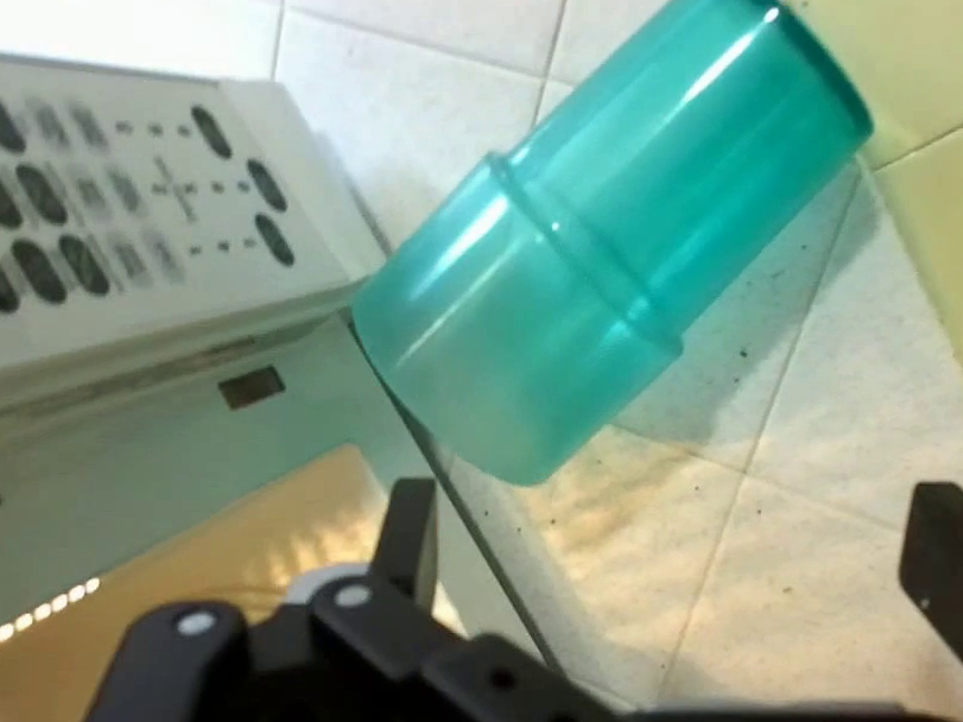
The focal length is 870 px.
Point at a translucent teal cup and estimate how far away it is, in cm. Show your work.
Position in the image: (524, 315)
Endpoints: (415, 414), (813, 39)
Size in pixels = sqrt((813 - 415)^2 + (414 - 39)^2) = 547 px
Physical size ≈ 14.3 cm
Distance from the camera = focal length * physical size / size in pixels = 870 * 14.3 / 547 = 22.7 cm
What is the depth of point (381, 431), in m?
0.322
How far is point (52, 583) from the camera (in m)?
0.199
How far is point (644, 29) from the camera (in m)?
0.240
